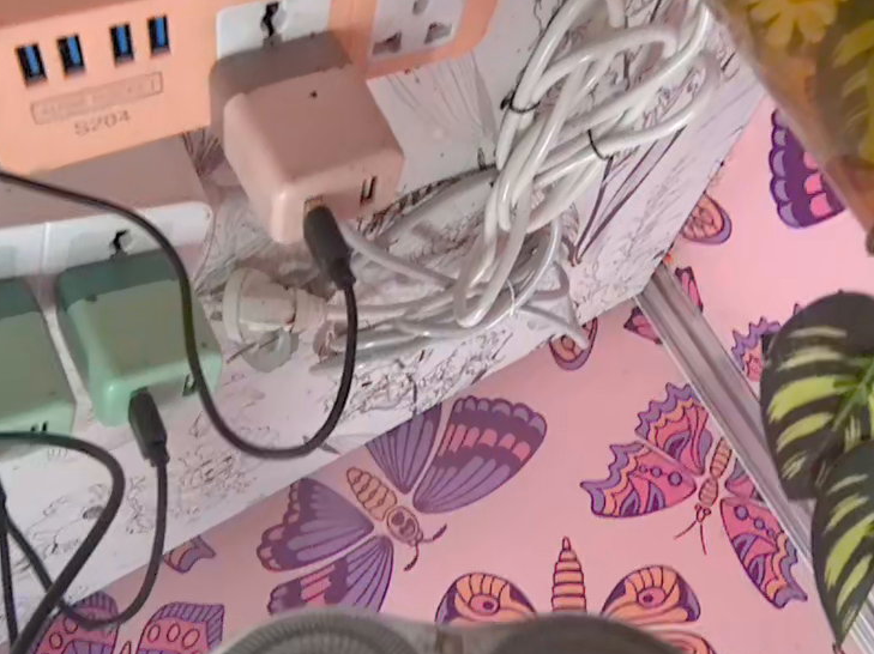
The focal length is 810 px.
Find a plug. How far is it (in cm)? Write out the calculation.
Position in the image: (302, 126)
Edge pixels: (262, 48), (346, 218)
Apparent size = sqrt((346 - 262)^2 + (218 - 48)^2) = 190 px
Real size ≈ 5.1 cm
Distance from the camera = focal length * real size / apparent size = 810 * 5.1 / 190 = 21.7 cm
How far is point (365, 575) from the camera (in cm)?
73.5
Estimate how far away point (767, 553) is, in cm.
76.1
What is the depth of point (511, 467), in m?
0.781
